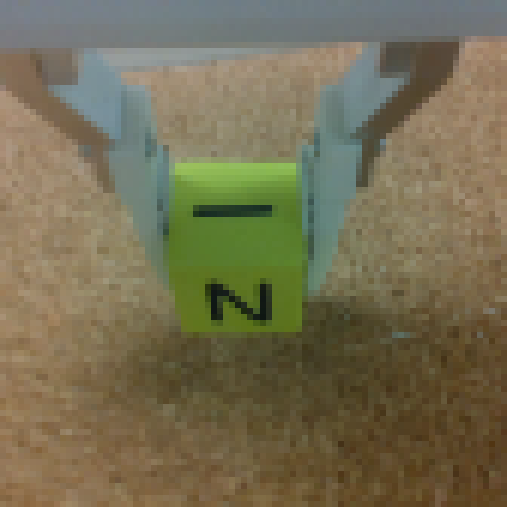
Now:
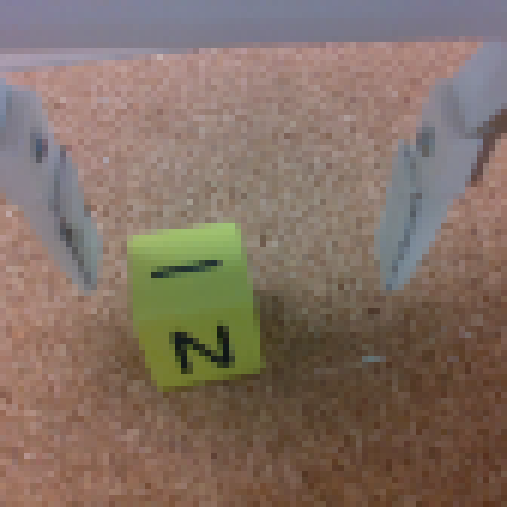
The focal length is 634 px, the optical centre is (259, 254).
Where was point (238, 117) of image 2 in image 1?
[257, 121]
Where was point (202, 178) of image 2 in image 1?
hidden
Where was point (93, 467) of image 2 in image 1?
[130, 441]
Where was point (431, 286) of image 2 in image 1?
[453, 268]
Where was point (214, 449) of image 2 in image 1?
[250, 419]
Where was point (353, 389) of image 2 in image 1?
[382, 363]
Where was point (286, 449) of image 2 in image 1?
[320, 420]
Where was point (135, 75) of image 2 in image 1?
[156, 85]
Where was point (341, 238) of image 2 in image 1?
[364, 226]
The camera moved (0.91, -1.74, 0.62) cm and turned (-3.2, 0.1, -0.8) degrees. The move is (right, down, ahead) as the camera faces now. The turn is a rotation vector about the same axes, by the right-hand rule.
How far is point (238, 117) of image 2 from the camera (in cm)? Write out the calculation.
Same point in image 1: (257, 121)
Lens distortion: small
With the camera's turn undone = (257, 121) rotated by (3.2, -0.1, 0.8) degrees = (258, 84)
Parallax in y = 84 − 117 = -33 px
Pixels from centre = 84 − 254 = -170 px
Depth = (focal length × move down − pixels from centre × move ahead) ÷ parallax = (634 × (-1.74) − (-170) × 0.62) ÷ (-33) = (-1103.16 − (-105.4)) ÷ (-33) = -997.76 ÷ (-33) = 30.2 cm
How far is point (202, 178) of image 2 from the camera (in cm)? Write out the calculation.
Same point in image 1: hidden, so can't triangulate
Depth by eye ≈ 26.7 cm
